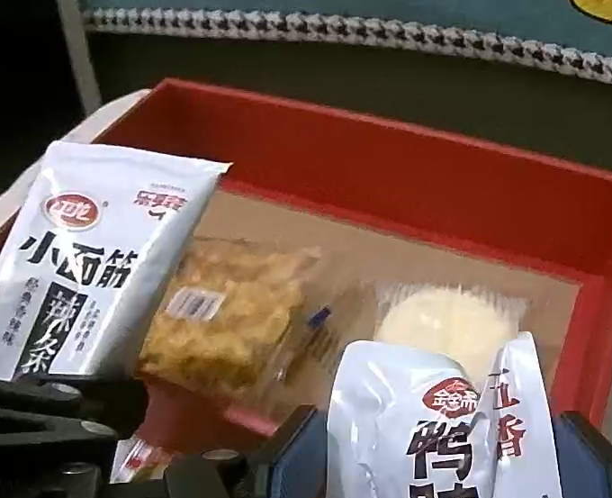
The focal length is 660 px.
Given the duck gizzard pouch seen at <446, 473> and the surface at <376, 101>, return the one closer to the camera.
duck gizzard pouch seen at <446, 473>
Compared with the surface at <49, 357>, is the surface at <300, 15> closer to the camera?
no
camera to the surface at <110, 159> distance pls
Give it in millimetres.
213
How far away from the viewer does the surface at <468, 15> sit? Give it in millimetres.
524
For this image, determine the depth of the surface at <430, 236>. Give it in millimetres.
366
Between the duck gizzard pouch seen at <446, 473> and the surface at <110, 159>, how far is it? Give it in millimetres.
144
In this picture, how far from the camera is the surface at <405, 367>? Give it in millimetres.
151
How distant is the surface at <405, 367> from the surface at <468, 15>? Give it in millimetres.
446
